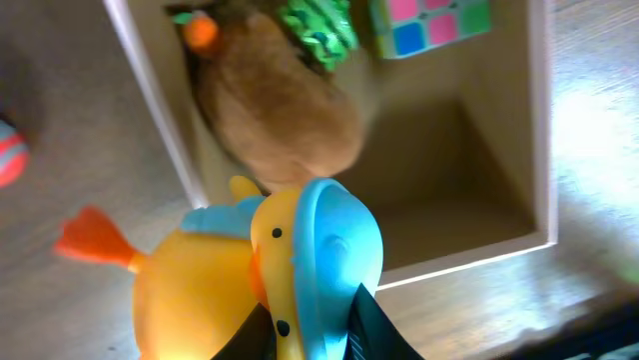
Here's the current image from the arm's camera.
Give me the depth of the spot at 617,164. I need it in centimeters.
28.1

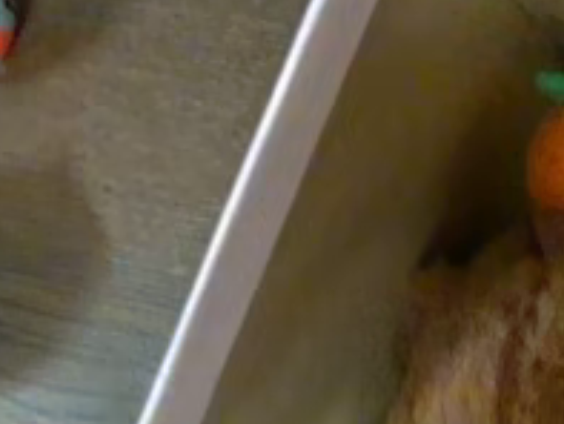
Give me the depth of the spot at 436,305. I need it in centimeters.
14.6

